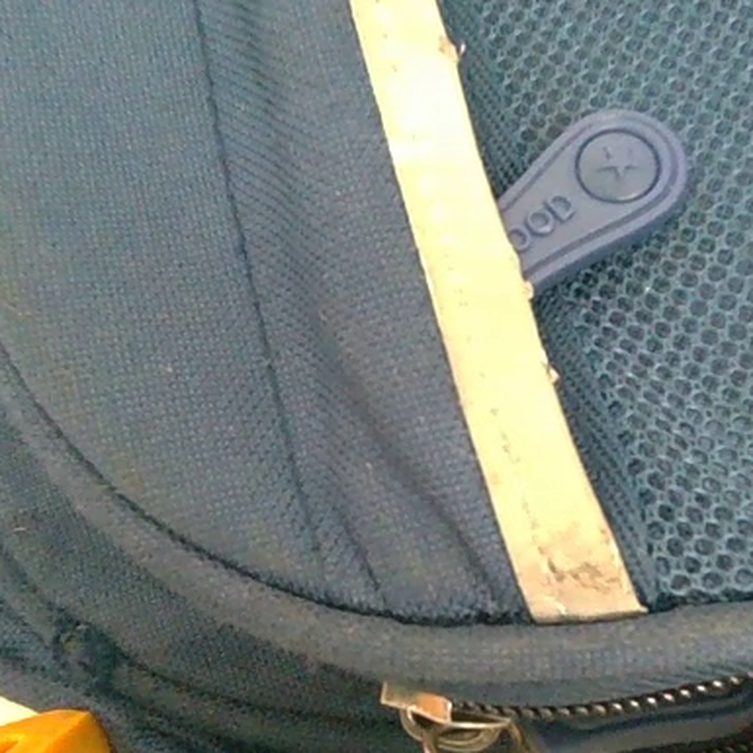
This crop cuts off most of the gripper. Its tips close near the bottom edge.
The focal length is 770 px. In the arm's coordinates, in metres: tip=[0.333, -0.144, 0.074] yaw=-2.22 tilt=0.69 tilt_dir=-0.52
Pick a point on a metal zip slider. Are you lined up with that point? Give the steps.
Metal zip slider: pixel (478, 746)
Where the gripper would land if lowered straight down: (434, 736)
Offset right in the picture ≈ 0.006 m
Offset up in the picture ≈ -0.001 m
Picture right, in the arm's axes = (cos(yaw), sin(yaw)) = (cos(-2.22), sin(-2.22)) = (-0.605, -0.797)
Picture up, in the arm's axes = (-sin(yaw), cos(yaw)) = (0.797, -0.605)
Move = offset right * picture right + offset up * picture up = 0.006 * (-0.605, -0.797) + (-0.001) * (0.797, -0.605) = (-0.004, -0.004) m
New position = tip + move = (0.333, -0.144) + (-0.004, -0.004) = (0.329, -0.148) m
Distance to move = sqrt((-0.004)^2 + (-0.004)^2) = 0.006 m
Lined up (within 0.02 m)? 0.006 < 0.02, so yes
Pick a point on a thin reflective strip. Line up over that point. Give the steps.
Thin reflective strip: pixel (556, 531)
Where the gripper would land if lowered straight down: (434, 736)
Offset right in the picture ≈ 0.014 m
Offset up in the picture ≈ 0.022 m
Picture right, in the arm's axes = (cos(yaw), sin(yaw)) = (cos(-2.22), sin(-2.22)) = (-0.605, -0.797)
Picture up, in the arm's axes = (-sin(yaw), cos(yaw)) = (0.797, -0.605)
Move = offset right * picture right + offset up * picture up = 0.014 * (-0.605, -0.797) + 0.022 * (0.797, -0.605) = (0.009, -0.024) m
New position = tip + move = (0.333, -0.144) + (0.009, -0.024) = (0.342, -0.168) m
Distance to move = sqrt(0.009^2 + (-0.024)^2) = 0.026 m
Already lined up (within 0.02 m)? 0.026 >= 0.02, so no
